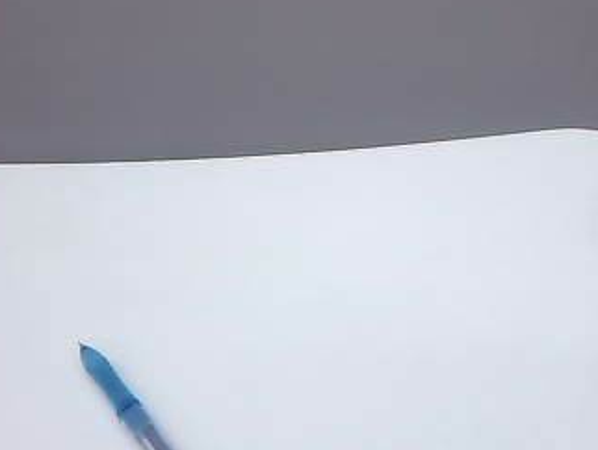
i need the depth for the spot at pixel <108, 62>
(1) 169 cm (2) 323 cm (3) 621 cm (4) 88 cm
4
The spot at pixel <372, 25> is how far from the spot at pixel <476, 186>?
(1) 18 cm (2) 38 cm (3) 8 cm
2
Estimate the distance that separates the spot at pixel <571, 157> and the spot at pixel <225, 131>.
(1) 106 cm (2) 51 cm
2
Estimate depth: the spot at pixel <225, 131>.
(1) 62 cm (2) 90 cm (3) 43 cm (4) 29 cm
2
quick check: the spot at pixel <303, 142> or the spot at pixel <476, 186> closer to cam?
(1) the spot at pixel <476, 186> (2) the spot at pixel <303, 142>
1
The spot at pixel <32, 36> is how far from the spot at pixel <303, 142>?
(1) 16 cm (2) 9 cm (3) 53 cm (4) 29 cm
4
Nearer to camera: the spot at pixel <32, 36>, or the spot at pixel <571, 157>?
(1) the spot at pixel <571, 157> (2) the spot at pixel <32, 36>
1
